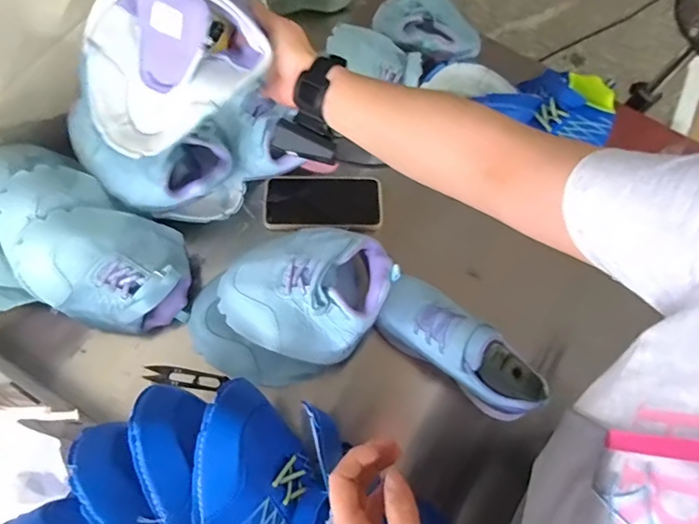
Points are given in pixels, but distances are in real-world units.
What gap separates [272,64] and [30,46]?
0.278 m

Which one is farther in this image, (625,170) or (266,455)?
(266,455)

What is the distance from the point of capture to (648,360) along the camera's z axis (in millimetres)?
274

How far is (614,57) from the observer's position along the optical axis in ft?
5.847

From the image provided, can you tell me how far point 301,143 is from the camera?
1.599 feet

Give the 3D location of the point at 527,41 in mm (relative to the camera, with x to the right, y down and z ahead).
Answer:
(681, -846, 1805)

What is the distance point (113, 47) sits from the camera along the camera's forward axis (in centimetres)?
49.2

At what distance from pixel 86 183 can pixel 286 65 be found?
276 mm

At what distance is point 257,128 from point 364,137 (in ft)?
0.664

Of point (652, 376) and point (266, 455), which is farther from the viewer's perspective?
point (266, 455)

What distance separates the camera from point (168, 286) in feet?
1.803

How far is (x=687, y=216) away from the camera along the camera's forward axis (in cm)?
24.3

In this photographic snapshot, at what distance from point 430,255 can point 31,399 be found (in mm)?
489

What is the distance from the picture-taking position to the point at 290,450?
46.9cm

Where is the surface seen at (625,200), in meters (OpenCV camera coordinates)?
(0.160, -0.036, 0.274)

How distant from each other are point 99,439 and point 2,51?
1.367 ft

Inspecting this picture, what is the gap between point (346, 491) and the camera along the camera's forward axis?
31.4 centimetres

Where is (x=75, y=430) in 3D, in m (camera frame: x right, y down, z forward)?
(-0.277, 0.171, 0.476)

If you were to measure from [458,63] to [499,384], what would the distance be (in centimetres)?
48.7

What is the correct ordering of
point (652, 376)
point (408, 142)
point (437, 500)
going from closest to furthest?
1. point (652, 376)
2. point (408, 142)
3. point (437, 500)

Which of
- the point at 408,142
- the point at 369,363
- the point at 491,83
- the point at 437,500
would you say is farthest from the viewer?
the point at 369,363

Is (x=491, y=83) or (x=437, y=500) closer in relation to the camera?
(x=437, y=500)

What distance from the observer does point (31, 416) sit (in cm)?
44.1
